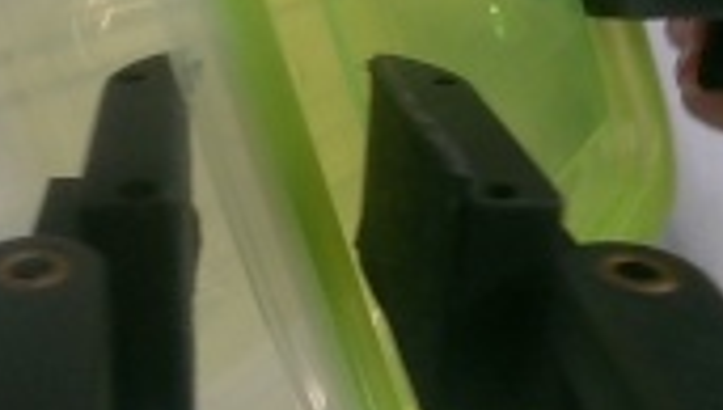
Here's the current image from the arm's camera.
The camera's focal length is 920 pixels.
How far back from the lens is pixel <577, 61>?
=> 21.2 centimetres
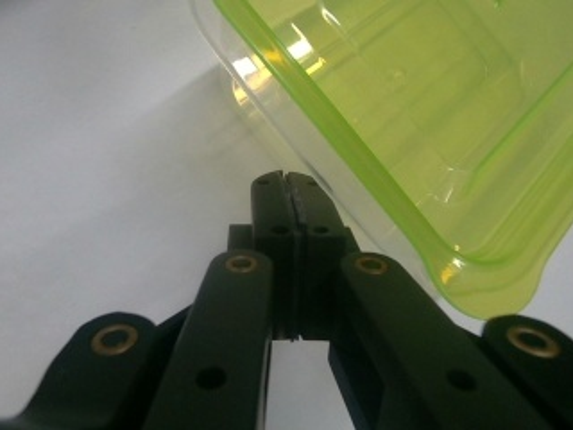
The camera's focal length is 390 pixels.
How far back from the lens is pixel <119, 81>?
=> 12.0 centimetres
